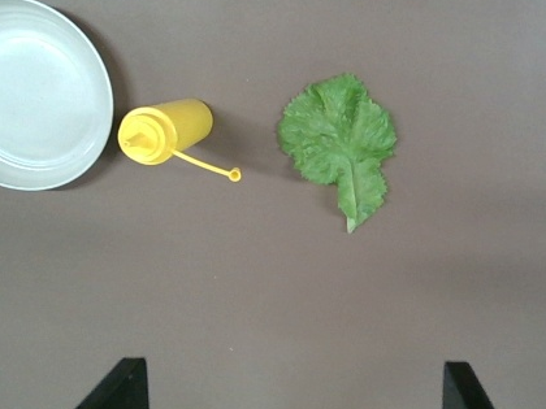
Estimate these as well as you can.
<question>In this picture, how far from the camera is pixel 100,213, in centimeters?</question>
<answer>59.8</answer>
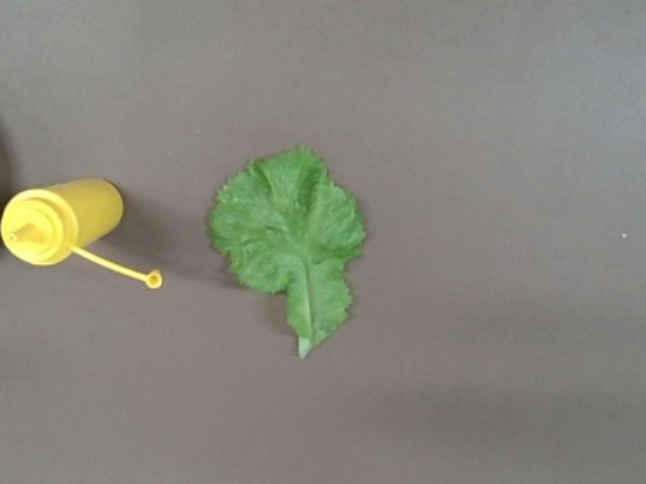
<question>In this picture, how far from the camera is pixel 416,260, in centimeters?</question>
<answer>56.4</answer>
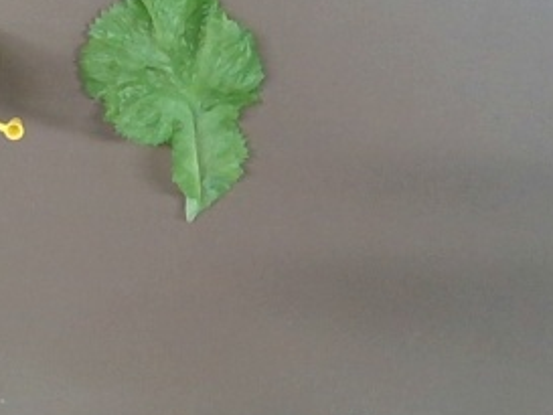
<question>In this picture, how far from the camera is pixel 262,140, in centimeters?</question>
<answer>56.5</answer>
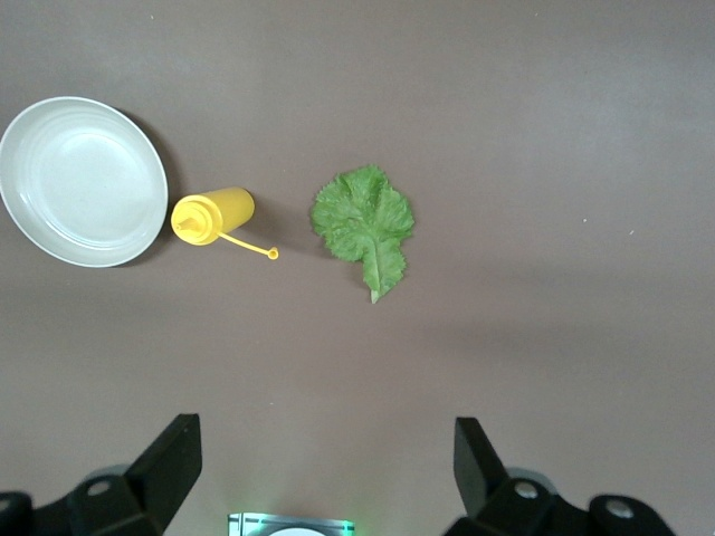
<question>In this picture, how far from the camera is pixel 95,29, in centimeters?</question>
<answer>48.5</answer>
